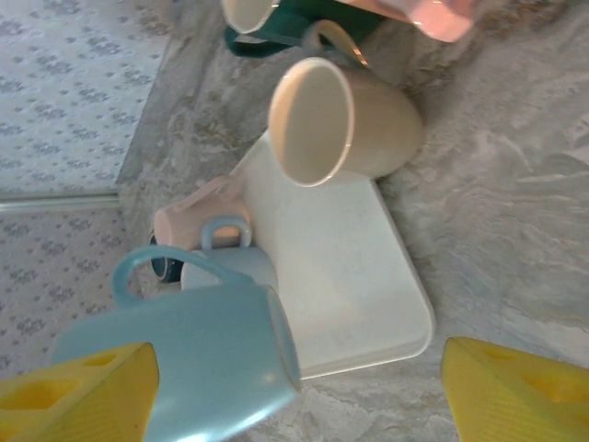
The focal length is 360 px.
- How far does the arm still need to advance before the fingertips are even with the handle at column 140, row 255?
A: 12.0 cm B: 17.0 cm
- A: 12.0 cm
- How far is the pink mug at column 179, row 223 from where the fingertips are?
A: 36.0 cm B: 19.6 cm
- A: 36.0 cm
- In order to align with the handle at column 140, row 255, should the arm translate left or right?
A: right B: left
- B: left
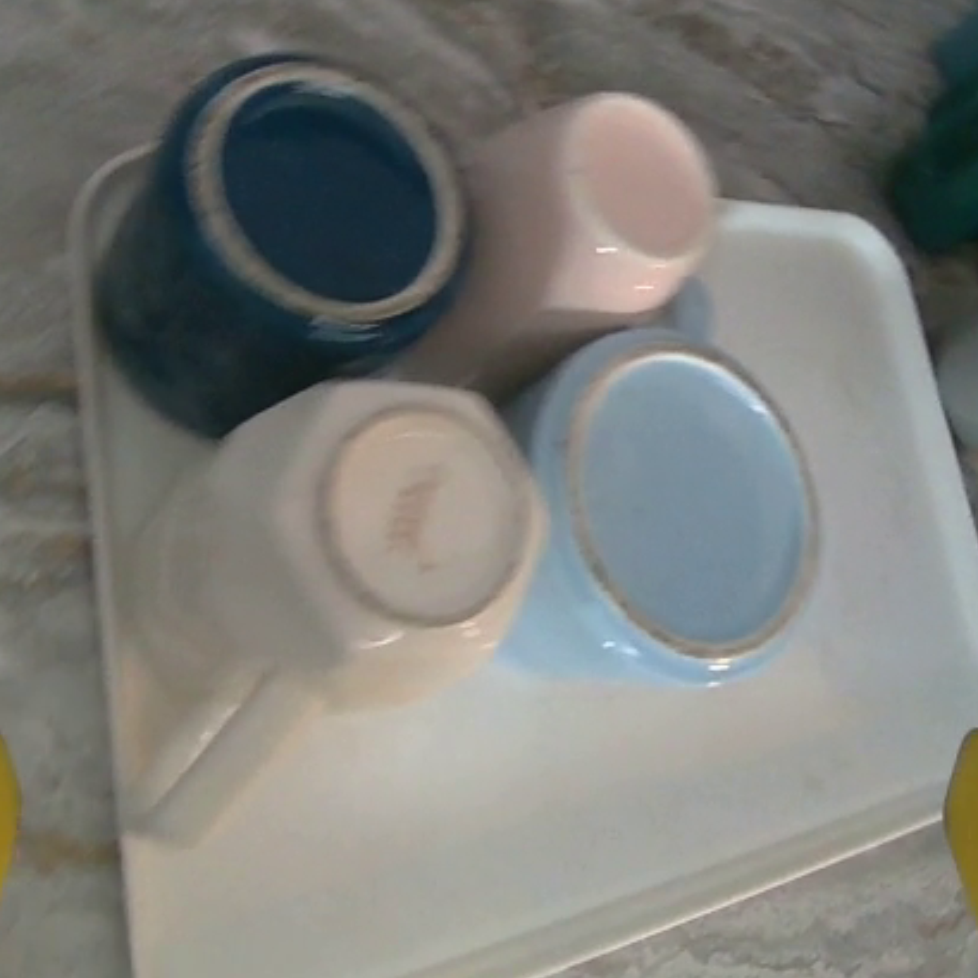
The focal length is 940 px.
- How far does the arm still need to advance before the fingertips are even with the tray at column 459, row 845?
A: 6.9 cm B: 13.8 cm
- B: 13.8 cm
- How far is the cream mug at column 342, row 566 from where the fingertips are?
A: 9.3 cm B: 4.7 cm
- A: 9.3 cm
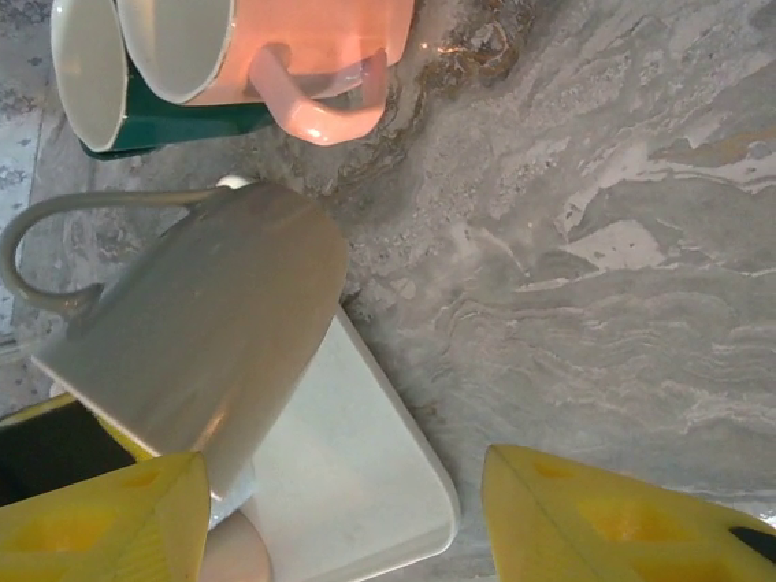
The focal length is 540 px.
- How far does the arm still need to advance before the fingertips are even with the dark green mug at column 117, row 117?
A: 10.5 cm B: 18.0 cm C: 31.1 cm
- B: 18.0 cm
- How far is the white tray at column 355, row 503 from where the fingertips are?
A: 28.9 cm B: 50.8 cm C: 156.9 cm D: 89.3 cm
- A: 28.9 cm
